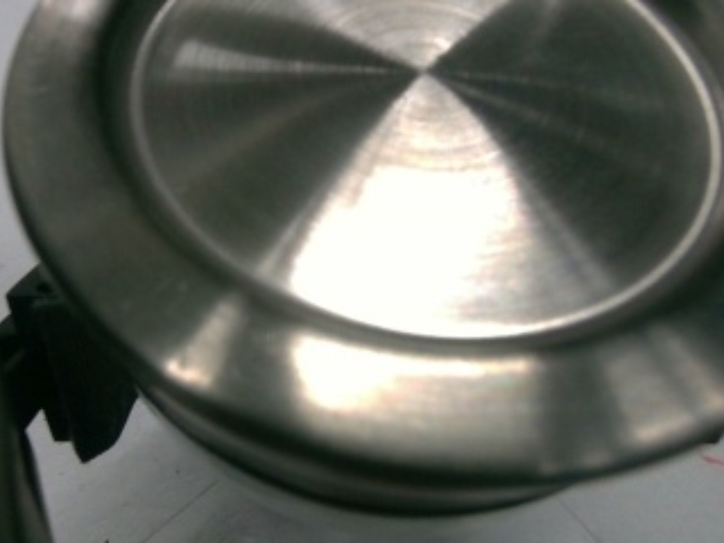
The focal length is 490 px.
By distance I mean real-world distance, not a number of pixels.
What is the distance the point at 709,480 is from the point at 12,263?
209 millimetres

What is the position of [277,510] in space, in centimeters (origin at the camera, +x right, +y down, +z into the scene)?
(-2.1, 6.0, 12.1)

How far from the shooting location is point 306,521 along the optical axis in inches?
4.73

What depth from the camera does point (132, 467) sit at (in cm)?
12.5

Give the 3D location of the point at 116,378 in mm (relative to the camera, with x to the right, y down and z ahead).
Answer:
(-44, 19, 86)

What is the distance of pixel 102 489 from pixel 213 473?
1.12 inches

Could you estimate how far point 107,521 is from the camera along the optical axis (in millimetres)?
119

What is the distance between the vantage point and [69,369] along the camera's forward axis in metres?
0.08

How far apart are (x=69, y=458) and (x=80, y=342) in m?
0.07

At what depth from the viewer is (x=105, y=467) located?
12.4 cm

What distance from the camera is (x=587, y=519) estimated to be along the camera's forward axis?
0.416 feet

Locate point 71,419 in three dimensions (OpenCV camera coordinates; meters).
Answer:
(-0.050, 0.025, 0.081)

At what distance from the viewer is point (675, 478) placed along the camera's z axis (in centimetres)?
13.2

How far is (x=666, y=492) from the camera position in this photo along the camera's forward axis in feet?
0.43

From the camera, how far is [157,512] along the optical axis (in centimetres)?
12.1

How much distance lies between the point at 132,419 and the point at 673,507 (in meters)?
0.14
